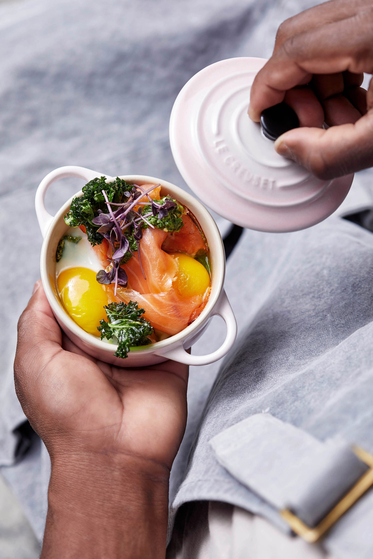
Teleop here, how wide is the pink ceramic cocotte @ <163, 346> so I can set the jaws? Roughly 4.1 inches
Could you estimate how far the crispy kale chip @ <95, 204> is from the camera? Roughly 11.6 inches
